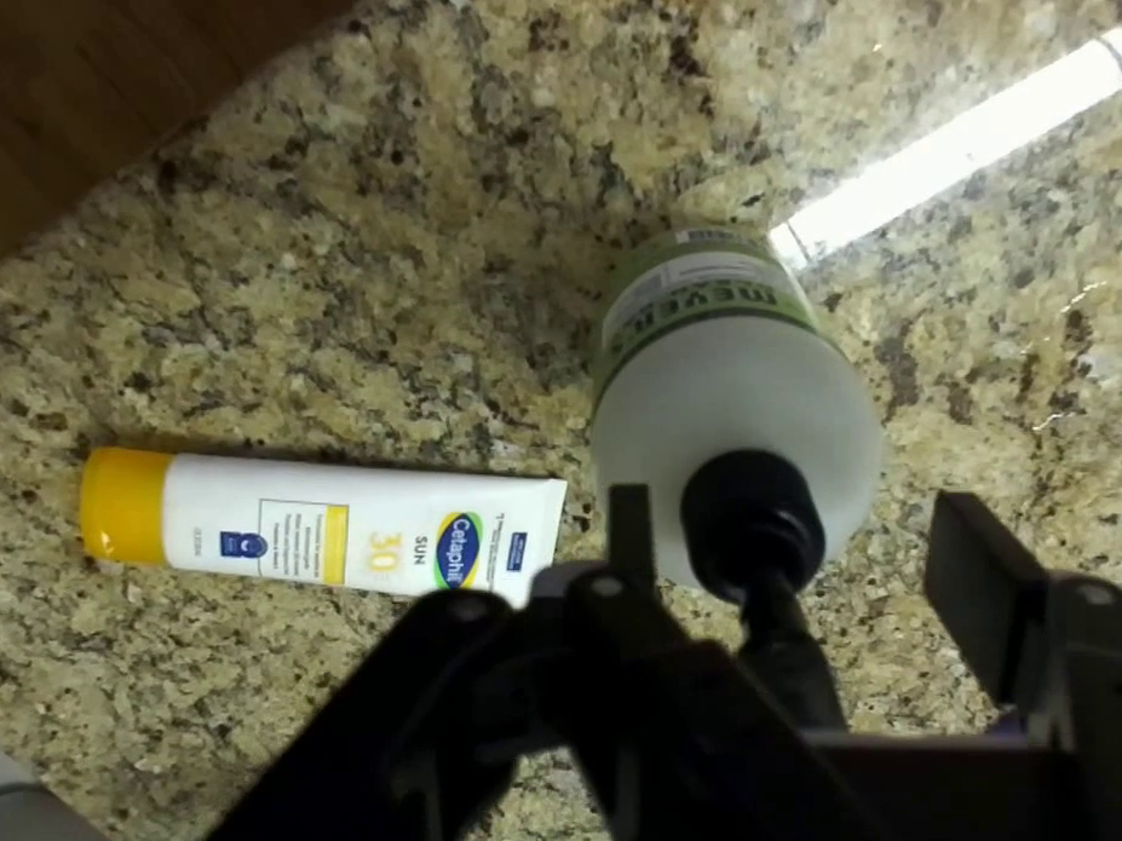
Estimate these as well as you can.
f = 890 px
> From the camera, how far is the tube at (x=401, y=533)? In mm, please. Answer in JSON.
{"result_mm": 324}
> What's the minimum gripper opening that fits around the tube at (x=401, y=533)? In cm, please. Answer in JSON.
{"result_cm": 4.4}
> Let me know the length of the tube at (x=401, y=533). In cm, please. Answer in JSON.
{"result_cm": 16.2}
